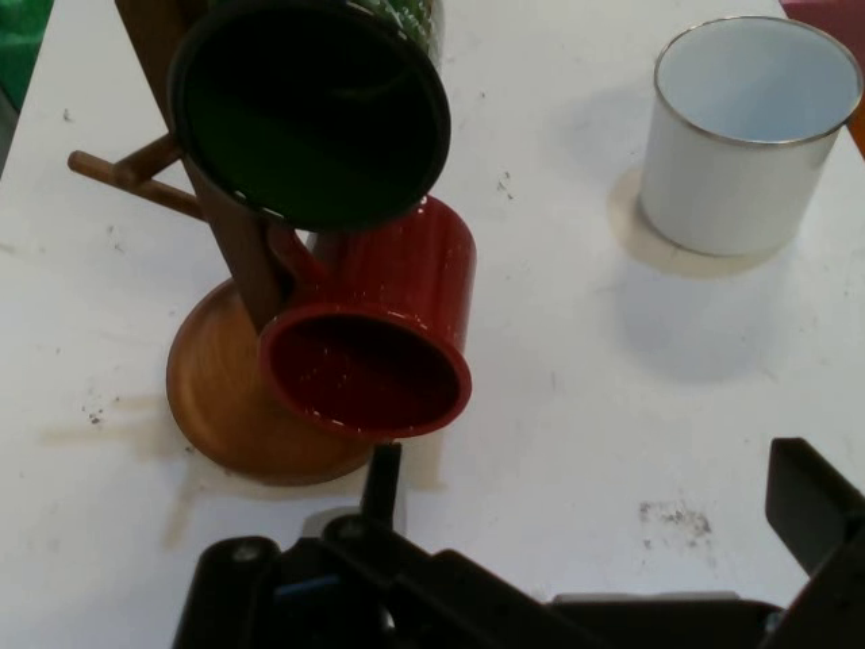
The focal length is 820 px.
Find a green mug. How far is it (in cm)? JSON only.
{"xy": [311, 111], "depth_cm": 33.3}
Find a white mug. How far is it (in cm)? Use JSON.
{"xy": [758, 93], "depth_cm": 49.6}
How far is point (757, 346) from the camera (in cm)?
46.8
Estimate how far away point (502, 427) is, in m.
0.451
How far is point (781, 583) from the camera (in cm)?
39.2
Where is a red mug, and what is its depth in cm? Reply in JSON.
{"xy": [361, 352], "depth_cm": 43.2}
